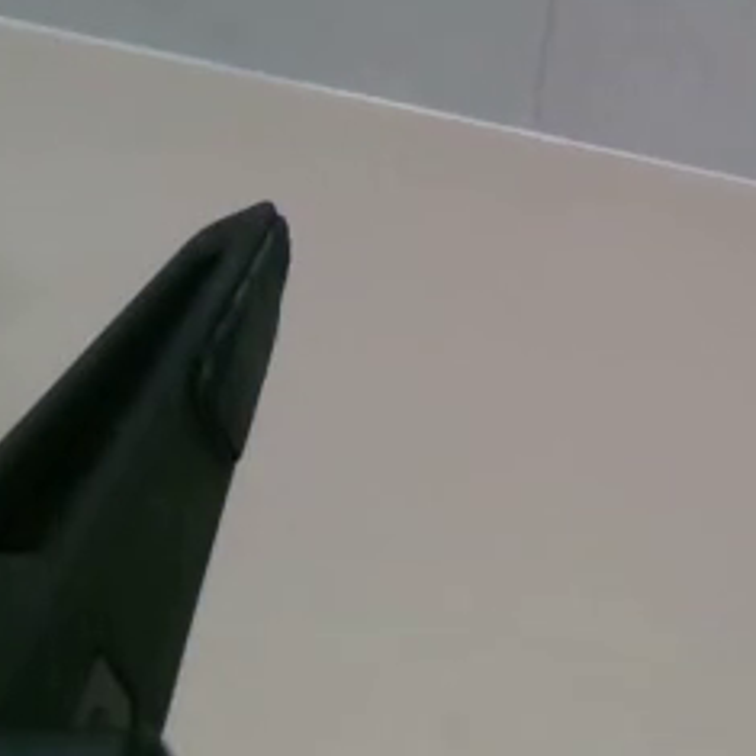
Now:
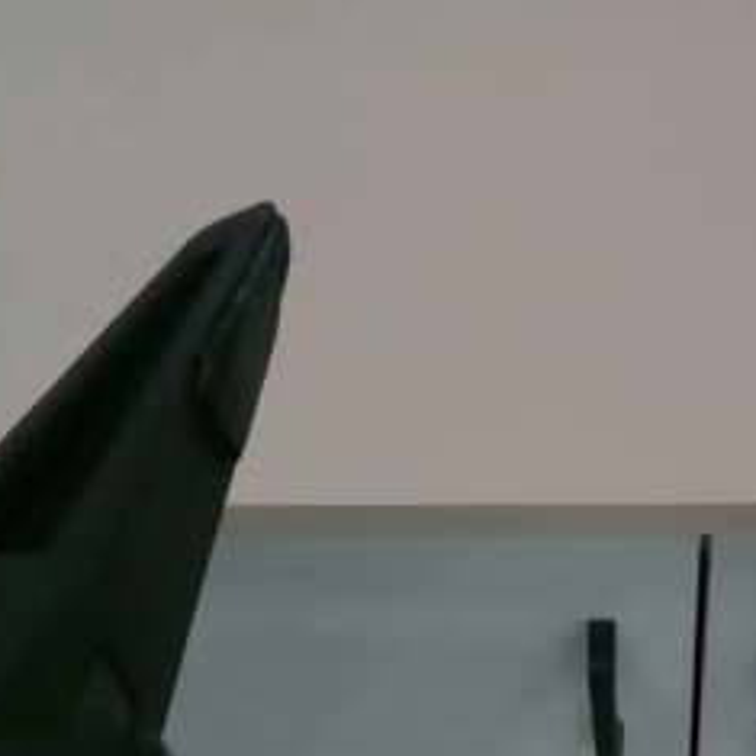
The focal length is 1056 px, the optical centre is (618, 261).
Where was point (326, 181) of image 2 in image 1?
[391, 455]
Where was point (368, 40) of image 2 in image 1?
[464, 303]
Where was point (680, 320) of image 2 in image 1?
[686, 705]
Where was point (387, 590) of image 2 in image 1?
out of view
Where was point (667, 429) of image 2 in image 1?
out of view
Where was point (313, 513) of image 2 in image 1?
out of view
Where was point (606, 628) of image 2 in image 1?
out of view
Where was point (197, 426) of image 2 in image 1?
on the gripper
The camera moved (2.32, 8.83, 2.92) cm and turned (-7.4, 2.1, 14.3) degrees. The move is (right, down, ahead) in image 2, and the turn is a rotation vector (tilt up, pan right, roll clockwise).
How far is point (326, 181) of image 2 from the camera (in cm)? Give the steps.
Match in image 1: (391, 455)
Lens distortion: small
With the camera's turn undone = (391, 455) rotated by (7.4, -2.1, -14.3) degrees = (393, 373)
Disparity in y = 373 − 181 = 192 px
Pixels from centre = 373 − 261 = 112 px
Depth = (focal length × move down − pixels from centre × move ahead) / disparity = (1056 × 8.83 − 112 × 2.92) / 192 = (9324.48 − 327.04) / 192 = 8997.44 / 192 = 46.9 cm
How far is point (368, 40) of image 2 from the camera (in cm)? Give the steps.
Match in image 1: (464, 303)
Lens distortion: small
With the camera's turn undone = (464, 303) rotated by (7.4, -2.1, -14.3) degrees = (423, 210)
Disparity in y = 210 − 40 = 170 px
Pixels from centre = 210 − 261 = -51 px
Depth = (focal length × move down − pixels from centre × move ahead) / disparity = (1056 × 8.83 − (-51) × 2.92) / 170 = (9324.48 − (-148.92)) / 170 = 9473.4 / 170 = 55.7 cm
